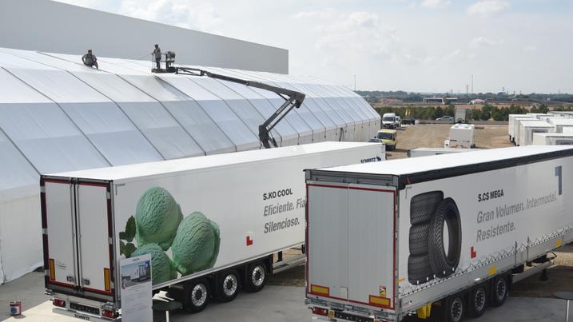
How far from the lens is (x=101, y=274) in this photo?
13.7m

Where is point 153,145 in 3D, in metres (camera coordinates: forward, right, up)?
(25.83, -5.01, 0.57)

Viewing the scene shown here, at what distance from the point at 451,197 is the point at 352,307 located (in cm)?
301

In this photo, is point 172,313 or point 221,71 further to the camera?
point 221,71

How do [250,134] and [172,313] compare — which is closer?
[172,313]

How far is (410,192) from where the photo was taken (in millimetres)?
12452

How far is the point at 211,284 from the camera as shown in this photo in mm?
16549

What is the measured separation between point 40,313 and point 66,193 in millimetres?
3855

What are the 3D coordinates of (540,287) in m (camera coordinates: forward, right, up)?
(18.17, 6.91, -3.44)

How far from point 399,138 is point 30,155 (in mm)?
57999

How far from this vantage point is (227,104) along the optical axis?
34229 mm

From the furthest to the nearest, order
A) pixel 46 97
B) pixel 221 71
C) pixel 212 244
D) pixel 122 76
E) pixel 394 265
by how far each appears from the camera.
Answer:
pixel 221 71 → pixel 122 76 → pixel 46 97 → pixel 212 244 → pixel 394 265

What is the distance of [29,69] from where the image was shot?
25607 millimetres

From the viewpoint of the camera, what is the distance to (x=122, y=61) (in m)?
37.1

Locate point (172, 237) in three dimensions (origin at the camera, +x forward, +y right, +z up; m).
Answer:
(14.83, -2.48, -1.67)

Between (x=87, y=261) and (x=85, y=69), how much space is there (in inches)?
690

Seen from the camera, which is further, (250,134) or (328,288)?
(250,134)

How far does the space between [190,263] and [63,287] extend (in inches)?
107

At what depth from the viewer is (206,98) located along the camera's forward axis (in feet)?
108

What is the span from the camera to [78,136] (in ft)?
74.6

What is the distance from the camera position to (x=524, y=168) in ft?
53.8

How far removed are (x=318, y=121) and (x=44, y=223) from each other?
3278 centimetres

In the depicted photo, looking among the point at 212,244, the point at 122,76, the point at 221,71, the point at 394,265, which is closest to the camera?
the point at 394,265
